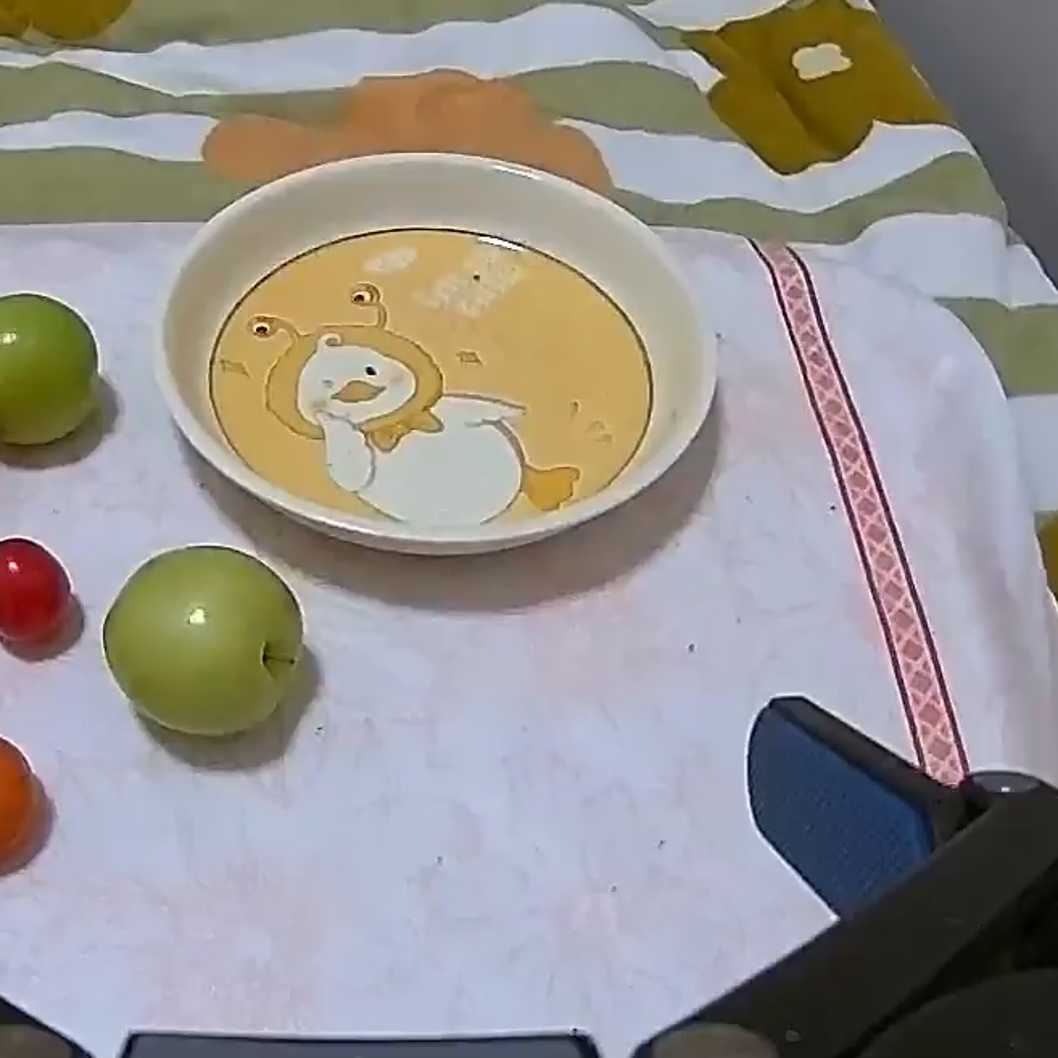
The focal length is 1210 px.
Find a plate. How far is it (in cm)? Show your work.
Position in the image: (678, 385)
Opposite edges: (155, 355), (714, 355)
Span in pixels = 714 - 155 = 559 px
True span ≈ 19.5 cm
Distance from the camera = focal length · true span / span in pixels = 1210 · 19.5 / 559 = 42.2 cm
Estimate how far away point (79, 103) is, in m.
0.893
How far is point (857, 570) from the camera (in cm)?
38.5
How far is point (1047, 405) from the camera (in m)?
0.633
